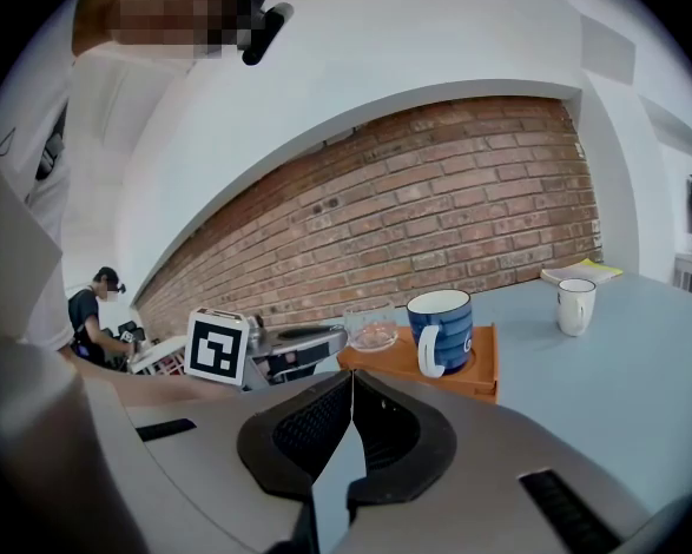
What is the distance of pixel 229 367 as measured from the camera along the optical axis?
145mm

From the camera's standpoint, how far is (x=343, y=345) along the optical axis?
22.8 cm

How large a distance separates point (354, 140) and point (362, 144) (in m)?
0.04

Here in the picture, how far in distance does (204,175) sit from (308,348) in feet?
3.12

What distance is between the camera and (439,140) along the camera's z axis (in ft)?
1.56

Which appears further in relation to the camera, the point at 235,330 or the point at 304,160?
the point at 304,160

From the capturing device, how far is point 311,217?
2.225 feet

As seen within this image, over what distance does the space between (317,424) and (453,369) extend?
0.18 metres

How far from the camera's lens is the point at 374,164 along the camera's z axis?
562 millimetres

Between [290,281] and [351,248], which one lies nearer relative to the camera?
[351,248]

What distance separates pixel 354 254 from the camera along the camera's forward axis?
65.2 cm

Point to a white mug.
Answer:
(575,305)

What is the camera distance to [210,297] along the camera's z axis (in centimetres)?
102.7

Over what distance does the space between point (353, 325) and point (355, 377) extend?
14.3 cm

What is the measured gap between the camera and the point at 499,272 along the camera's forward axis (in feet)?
1.62

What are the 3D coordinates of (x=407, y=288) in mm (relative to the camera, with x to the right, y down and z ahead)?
(218, 39, 613)

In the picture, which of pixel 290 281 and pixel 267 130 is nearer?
pixel 267 130

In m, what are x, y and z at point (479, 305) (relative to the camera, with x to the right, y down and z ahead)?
(0.392, 0.081, 0.445)
